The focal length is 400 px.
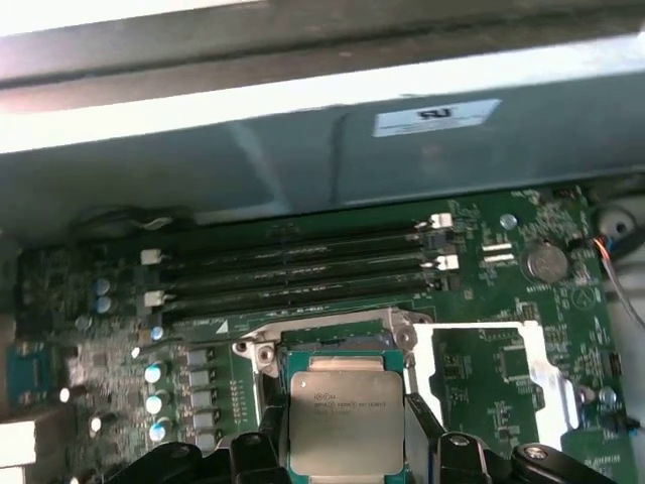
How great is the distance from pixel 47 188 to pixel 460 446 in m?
0.146

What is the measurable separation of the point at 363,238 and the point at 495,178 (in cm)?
7.0

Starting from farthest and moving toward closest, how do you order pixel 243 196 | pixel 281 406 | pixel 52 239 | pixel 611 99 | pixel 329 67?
pixel 52 239 → pixel 243 196 → pixel 281 406 → pixel 611 99 → pixel 329 67

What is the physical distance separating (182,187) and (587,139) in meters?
0.149

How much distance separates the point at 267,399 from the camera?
0.659ft

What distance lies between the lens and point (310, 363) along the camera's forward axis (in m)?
0.150

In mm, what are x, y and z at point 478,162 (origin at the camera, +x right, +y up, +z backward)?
(61, 33, -157)

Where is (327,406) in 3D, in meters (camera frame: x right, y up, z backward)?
(0.002, -0.058, -0.145)

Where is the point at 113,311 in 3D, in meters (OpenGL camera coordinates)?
(-0.110, -0.034, -0.208)

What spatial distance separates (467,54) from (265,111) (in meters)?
0.033

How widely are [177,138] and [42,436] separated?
0.167 m

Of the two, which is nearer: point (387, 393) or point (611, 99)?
point (611, 99)

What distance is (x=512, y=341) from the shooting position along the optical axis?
0.204 metres

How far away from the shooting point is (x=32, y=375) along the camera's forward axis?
200 mm

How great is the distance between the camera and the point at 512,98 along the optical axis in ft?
0.317

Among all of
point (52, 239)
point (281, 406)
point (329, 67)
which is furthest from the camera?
point (52, 239)

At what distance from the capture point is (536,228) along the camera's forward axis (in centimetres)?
20.9

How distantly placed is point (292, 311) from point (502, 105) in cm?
14.0

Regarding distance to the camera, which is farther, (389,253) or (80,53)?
(389,253)

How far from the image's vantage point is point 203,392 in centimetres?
19.7

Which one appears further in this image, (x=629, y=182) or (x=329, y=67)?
(x=629, y=182)

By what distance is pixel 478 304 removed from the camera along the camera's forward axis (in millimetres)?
206

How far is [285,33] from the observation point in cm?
6.2
